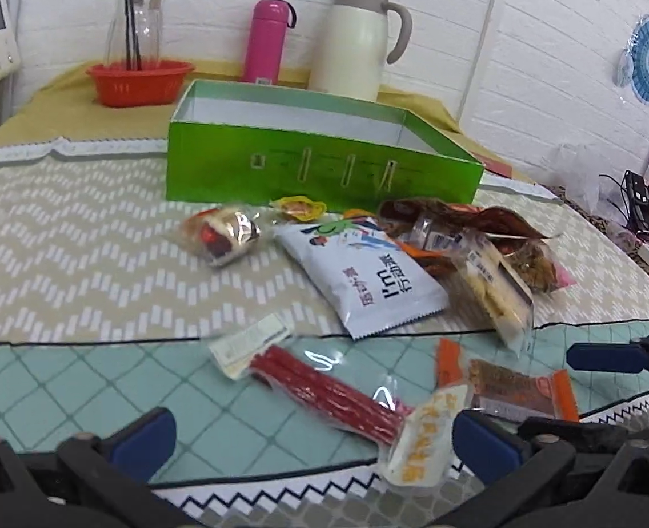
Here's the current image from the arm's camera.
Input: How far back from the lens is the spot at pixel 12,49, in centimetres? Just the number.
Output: 54.0
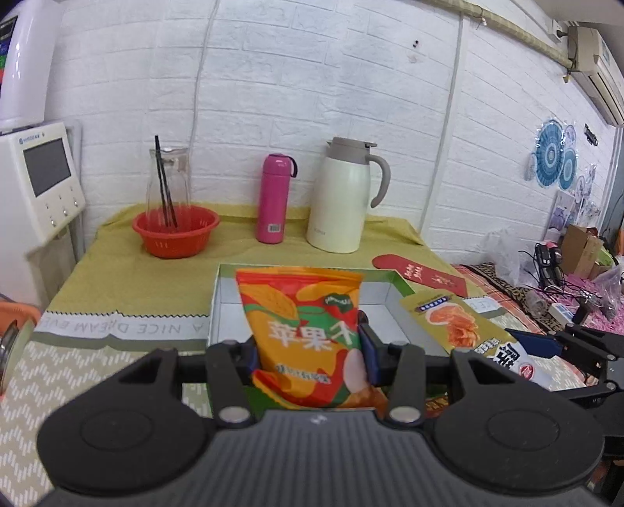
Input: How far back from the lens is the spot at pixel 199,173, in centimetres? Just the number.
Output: 60.6
